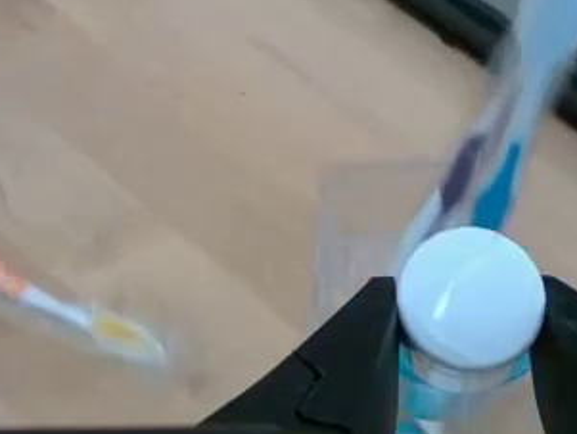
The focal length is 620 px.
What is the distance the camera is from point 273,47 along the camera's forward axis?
1.033 ft

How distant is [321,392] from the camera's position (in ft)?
0.216

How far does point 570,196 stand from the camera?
0.907 ft

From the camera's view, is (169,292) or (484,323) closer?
(484,323)

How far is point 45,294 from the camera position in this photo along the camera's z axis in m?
0.287

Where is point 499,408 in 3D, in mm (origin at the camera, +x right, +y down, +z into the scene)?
(88, 80, 250)

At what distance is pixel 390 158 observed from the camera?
29.1 centimetres

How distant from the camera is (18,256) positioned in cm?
29.3

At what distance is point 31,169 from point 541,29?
25.0cm

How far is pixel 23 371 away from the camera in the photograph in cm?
27.8

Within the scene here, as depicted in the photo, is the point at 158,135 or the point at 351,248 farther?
the point at 158,135

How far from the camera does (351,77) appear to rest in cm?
30.6

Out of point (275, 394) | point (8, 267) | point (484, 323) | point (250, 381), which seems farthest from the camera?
point (8, 267)

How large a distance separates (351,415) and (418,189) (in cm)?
23.3

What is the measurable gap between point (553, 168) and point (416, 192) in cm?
6.8

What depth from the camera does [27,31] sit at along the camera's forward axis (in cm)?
33.0

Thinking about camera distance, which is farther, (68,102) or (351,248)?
(68,102)

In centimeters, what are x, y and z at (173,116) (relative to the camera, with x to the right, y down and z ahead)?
(-5.3, -4.8, 30.8)

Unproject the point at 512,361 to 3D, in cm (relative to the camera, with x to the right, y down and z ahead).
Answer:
(3.2, 2.1, 8.6)

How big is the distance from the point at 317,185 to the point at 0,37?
0.571ft

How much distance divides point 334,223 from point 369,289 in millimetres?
186

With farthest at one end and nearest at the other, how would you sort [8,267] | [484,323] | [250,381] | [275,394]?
[8,267], [250,381], [484,323], [275,394]

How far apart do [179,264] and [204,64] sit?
100 mm
